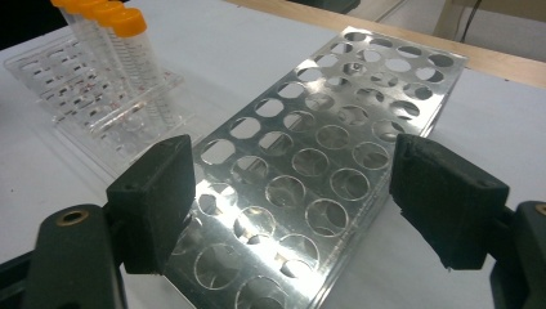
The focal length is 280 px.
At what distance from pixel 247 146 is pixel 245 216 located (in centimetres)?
4.5

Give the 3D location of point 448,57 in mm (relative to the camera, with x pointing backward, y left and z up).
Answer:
(-212, -134, 74)

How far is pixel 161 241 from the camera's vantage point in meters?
0.075

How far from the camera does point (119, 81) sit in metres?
0.222

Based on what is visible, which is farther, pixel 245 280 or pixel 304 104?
pixel 304 104

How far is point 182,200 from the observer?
90 millimetres

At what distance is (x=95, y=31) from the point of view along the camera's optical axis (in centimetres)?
21.3

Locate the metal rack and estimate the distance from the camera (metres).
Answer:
(322,129), 0.167 metres

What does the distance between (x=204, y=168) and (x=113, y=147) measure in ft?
0.331

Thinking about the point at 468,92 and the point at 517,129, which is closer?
the point at 517,129

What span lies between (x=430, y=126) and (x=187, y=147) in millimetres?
154

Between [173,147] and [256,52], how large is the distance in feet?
1.043

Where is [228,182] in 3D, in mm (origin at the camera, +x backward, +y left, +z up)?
(-145, 23, -14)

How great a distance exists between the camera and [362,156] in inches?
5.95

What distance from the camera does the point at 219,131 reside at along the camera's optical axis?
0.560ft

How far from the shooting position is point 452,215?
73 mm

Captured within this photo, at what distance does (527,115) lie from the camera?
0.896ft

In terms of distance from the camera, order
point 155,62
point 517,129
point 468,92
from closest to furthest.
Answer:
1. point 155,62
2. point 517,129
3. point 468,92
